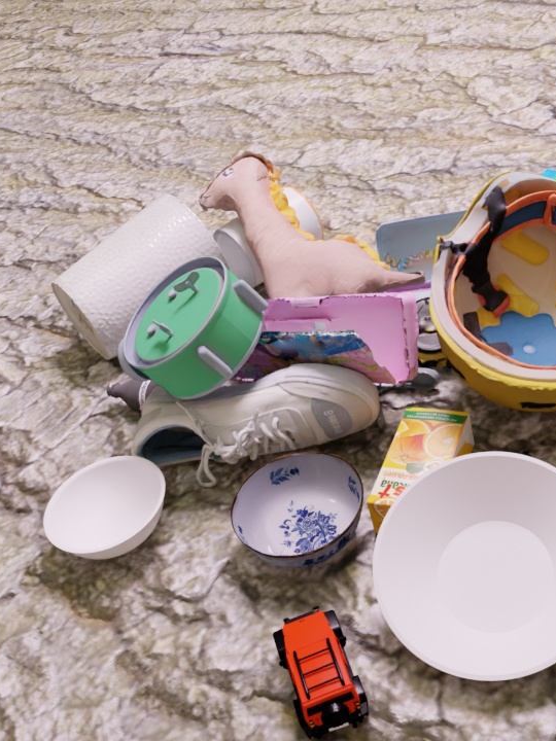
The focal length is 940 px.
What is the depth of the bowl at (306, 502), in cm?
79.1
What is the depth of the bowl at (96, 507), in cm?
84.0
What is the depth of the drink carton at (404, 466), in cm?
80.7
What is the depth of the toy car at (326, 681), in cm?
67.8
